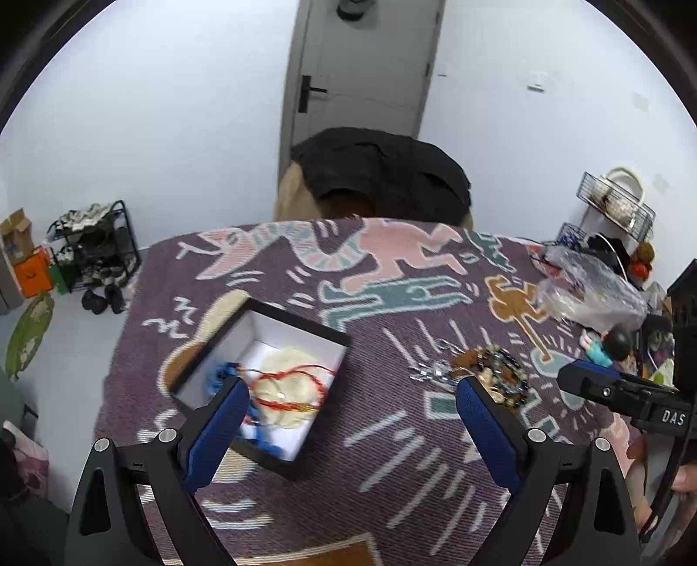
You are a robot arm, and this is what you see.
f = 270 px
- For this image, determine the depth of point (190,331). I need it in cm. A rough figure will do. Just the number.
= 26
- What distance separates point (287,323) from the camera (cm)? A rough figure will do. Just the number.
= 23
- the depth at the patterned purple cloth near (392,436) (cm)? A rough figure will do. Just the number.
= 22
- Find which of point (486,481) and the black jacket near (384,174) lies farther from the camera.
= black jacket near (384,174)
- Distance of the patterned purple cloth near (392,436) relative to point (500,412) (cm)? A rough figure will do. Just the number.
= 16
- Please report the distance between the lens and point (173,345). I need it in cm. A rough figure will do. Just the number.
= 24
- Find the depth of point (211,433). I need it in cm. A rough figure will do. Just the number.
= 7
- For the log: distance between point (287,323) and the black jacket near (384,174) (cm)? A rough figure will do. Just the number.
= 52
